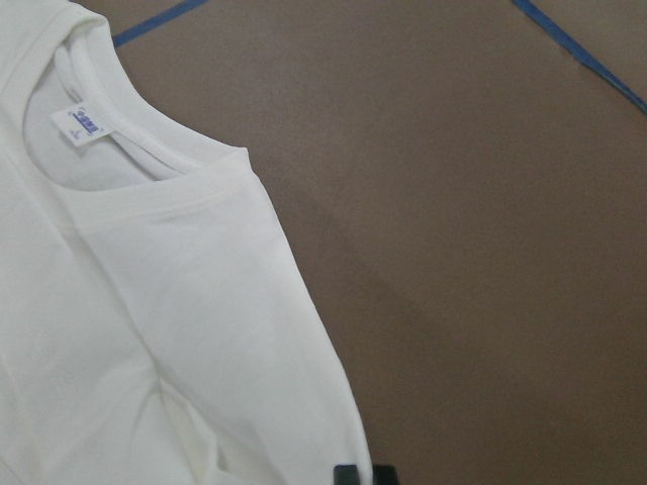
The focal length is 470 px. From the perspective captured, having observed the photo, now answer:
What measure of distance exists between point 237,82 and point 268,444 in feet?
0.71

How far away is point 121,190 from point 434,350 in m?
0.19

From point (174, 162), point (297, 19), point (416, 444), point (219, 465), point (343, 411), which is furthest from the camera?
point (297, 19)

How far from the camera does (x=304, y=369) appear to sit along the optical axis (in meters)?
0.18

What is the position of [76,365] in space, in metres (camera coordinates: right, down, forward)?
(-0.114, 0.057, 0.213)

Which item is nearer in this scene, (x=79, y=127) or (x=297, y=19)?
(x=79, y=127)

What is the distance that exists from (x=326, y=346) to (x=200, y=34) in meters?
0.24

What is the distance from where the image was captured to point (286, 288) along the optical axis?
0.672ft

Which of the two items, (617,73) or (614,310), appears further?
(617,73)

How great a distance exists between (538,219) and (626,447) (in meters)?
0.12

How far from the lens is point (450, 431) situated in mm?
216

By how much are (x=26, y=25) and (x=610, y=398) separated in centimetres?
41.7

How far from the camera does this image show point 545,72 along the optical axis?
28.9 cm

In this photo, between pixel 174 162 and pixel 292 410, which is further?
pixel 174 162

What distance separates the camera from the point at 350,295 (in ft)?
0.79

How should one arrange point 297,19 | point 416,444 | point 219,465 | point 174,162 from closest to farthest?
point 219,465 → point 416,444 → point 174,162 → point 297,19

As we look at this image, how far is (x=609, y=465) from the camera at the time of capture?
0.21 metres

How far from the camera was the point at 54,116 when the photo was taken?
281 millimetres

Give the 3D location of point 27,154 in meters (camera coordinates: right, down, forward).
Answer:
(-0.177, -0.052, 0.278)

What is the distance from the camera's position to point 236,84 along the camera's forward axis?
0.971ft

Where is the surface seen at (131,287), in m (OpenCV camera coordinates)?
(-0.096, 0.023, 0.233)

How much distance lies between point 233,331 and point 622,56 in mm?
287

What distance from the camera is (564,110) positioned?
0.28m
